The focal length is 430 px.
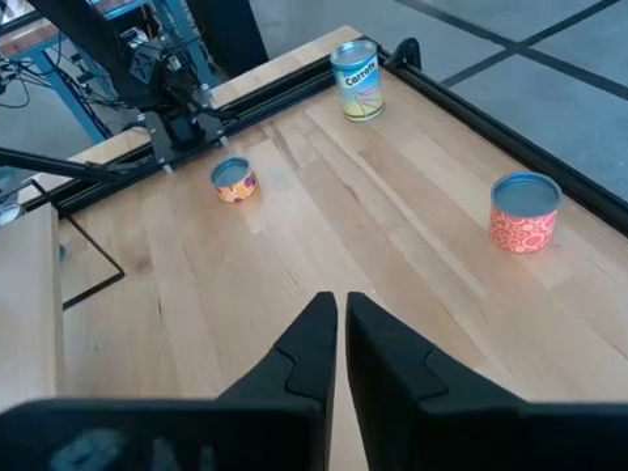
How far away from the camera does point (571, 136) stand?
1.721m

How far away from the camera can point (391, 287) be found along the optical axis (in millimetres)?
462

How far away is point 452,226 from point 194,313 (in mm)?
323

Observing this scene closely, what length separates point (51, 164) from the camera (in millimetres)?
641

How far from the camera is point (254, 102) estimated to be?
2.508ft

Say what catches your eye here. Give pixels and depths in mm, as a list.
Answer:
- orange can (523,213): 415 mm
- small can (232,179): 604 mm
- yellow-labelled can (357,79): 612 mm

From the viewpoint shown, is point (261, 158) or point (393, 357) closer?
point (393, 357)

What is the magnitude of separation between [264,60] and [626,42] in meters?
1.929

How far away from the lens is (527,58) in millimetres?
2136

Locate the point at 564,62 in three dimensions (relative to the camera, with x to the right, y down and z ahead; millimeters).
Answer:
(1211, -839, 2047)

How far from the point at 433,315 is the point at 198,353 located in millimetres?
259

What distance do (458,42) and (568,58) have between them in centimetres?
58.5

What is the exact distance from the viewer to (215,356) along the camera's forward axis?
18.11 inches

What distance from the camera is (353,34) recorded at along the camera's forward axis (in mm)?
852

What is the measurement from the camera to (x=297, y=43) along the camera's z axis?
2866 millimetres

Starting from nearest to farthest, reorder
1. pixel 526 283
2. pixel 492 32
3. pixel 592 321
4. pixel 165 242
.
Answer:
pixel 592 321, pixel 526 283, pixel 165 242, pixel 492 32

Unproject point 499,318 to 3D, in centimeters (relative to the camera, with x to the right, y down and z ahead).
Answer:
(17.8, 8.0, 41.1)

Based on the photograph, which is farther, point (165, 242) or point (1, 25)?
point (1, 25)
